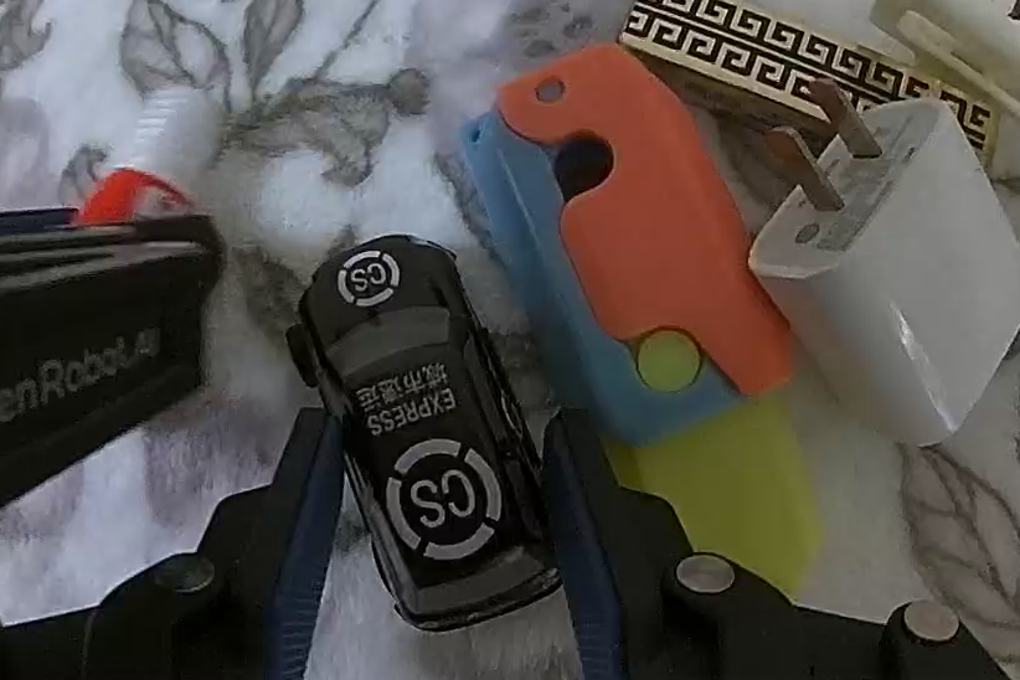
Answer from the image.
- Width across the black toy car at 429,437, please. Round it.
- 3cm.
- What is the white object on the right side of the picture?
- It is a power plug adapter or charger with metal prongs.
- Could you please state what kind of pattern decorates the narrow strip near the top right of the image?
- It bears a black Greek key pattern on a pale gold or cream background.
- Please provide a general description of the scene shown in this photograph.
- Several small objects lie close together on a soft, pale fabric printed with grey leaves. A dark toy vehicle sits between the two jaws of a gripper, beside an orange, blue and yellow-green plastic item and a white plug adapter. Part of another black object with lettering enters from the left, near a white and red item.
- Say the depth of the black toy car at 429,437. Round it.
- 11cm.
